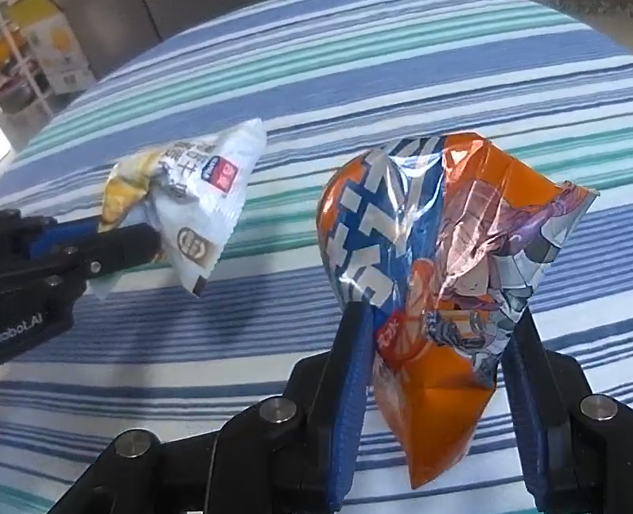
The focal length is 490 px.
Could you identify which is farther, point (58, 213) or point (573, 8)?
point (573, 8)

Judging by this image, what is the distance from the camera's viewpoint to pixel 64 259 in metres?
0.18

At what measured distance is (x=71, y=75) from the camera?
5.392ft

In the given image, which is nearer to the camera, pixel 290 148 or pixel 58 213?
pixel 290 148

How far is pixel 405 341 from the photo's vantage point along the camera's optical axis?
0.11 metres

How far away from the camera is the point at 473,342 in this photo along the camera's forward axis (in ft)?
0.34

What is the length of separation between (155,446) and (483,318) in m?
0.07

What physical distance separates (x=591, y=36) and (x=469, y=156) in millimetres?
301

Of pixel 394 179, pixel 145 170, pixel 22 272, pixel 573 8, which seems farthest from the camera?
pixel 573 8

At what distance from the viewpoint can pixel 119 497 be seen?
0.06 metres

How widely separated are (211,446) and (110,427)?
192 mm

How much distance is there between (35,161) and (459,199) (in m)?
0.50

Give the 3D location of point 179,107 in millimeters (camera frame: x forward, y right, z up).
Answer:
(426, -131, 131)

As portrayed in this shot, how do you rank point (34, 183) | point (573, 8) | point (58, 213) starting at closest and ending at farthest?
point (58, 213) < point (34, 183) < point (573, 8)

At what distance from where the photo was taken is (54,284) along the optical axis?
17.7 centimetres

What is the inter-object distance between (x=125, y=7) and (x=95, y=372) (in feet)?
4.23

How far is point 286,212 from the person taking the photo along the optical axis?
0.30m

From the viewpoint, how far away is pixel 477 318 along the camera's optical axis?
105mm

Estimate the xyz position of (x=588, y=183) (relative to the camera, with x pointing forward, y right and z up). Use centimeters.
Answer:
(23.0, 14.3, 3.7)

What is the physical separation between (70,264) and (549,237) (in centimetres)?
17.8

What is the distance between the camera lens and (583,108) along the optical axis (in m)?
0.27

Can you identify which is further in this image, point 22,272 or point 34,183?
point 34,183

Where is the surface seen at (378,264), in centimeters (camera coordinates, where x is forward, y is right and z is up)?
(12.5, 1.6, -0.2)
